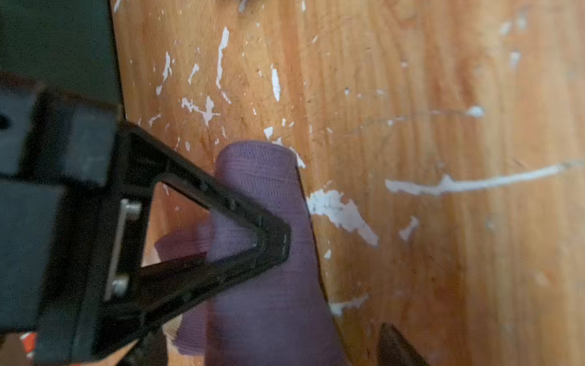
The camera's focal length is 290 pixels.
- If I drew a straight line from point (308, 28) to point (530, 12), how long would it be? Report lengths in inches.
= 3
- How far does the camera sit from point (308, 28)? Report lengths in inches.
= 5
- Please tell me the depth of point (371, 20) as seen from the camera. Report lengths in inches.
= 4
